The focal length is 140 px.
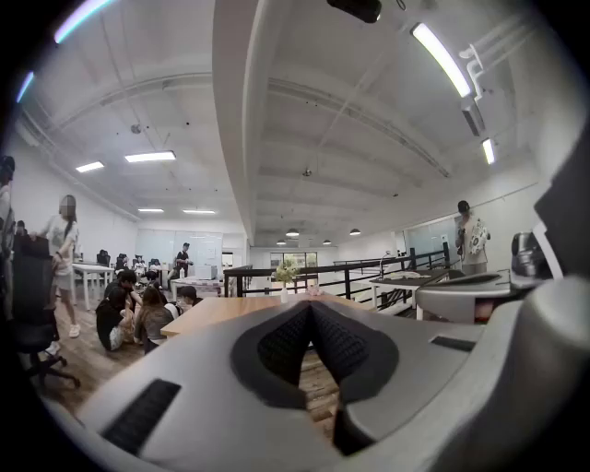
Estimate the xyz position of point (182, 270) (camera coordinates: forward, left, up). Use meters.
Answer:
(2.030, 2.129, -0.667)

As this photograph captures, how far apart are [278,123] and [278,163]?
1.310m

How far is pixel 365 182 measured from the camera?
15.418 ft

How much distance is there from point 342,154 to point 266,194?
3.106m

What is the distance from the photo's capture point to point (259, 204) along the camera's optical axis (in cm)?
563.2

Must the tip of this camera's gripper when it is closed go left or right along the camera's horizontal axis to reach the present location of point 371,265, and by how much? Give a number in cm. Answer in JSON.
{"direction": "right", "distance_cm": 115.3}

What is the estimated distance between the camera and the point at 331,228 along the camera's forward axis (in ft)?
24.490

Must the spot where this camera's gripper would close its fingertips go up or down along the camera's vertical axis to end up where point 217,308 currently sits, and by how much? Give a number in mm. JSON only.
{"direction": "down", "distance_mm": 542}

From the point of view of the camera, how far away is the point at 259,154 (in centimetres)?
313.5

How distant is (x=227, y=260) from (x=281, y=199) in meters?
3.447

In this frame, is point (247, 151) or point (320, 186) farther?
point (320, 186)

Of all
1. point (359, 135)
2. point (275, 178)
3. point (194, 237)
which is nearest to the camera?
point (359, 135)

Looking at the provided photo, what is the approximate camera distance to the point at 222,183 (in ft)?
14.049

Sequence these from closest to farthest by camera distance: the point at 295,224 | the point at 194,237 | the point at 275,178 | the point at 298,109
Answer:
1. the point at 298,109
2. the point at 275,178
3. the point at 194,237
4. the point at 295,224

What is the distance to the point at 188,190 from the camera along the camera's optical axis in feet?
14.017

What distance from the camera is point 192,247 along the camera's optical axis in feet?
16.324

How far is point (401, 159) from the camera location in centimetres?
329.1

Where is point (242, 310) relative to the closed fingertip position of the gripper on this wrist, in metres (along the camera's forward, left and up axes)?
(0.854, 0.462, -0.547)

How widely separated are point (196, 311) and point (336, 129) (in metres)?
3.644

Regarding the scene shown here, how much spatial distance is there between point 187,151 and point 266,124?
7.113ft

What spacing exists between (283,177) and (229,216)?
320.7 centimetres

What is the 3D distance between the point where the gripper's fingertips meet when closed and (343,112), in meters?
2.820

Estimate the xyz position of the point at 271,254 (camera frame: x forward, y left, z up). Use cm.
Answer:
(653.4, 140.6, -101.5)

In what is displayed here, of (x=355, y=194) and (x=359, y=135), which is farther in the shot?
(x=355, y=194)

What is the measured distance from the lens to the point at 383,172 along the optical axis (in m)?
4.005

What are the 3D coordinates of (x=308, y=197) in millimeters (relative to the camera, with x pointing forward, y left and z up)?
(5564, -306, 1474)

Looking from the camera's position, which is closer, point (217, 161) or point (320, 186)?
point (217, 161)
